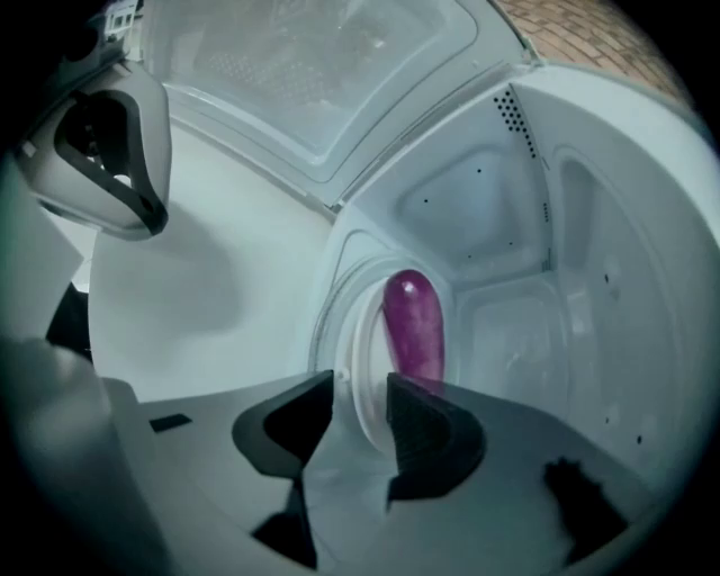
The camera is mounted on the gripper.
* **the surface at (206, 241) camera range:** 12.2cm
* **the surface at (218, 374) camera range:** 10.8cm
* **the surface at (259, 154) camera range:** 14.5cm
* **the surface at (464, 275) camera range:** 25.9cm
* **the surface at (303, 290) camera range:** 17.0cm
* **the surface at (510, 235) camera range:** 17.0cm
